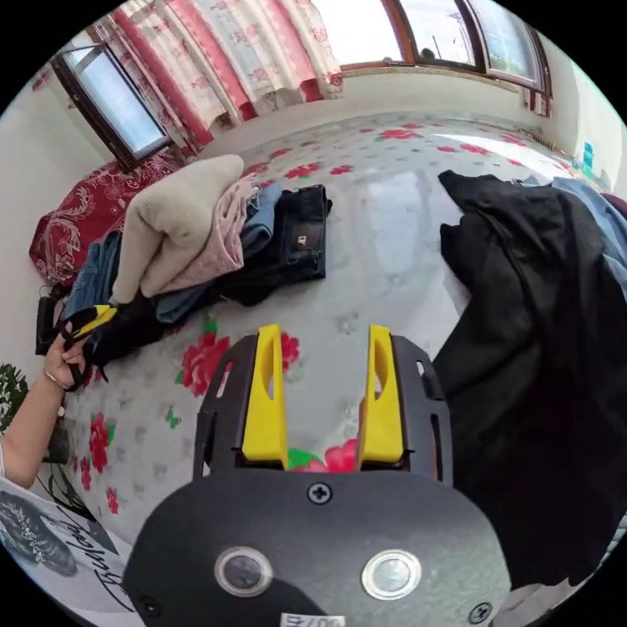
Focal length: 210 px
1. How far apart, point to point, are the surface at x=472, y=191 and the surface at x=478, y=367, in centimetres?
43.8cm
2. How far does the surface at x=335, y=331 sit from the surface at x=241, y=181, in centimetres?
30.3cm
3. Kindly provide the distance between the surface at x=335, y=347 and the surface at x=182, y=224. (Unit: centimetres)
28.5cm
